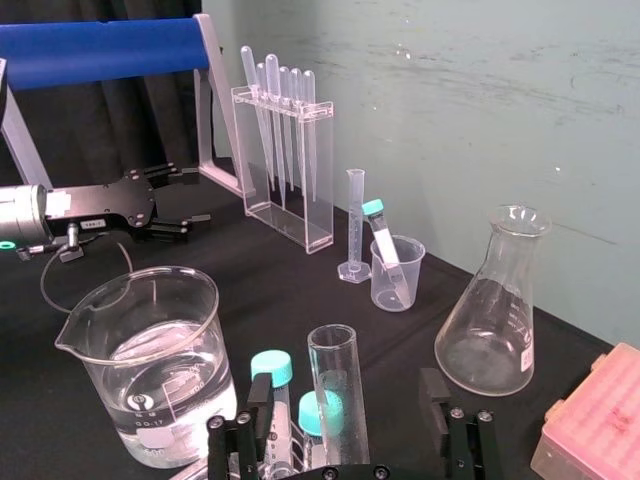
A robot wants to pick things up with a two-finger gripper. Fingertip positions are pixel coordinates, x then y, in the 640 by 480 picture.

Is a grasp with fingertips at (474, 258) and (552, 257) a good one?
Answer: Yes

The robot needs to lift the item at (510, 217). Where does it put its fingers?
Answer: [[465, 249], [555, 272]]

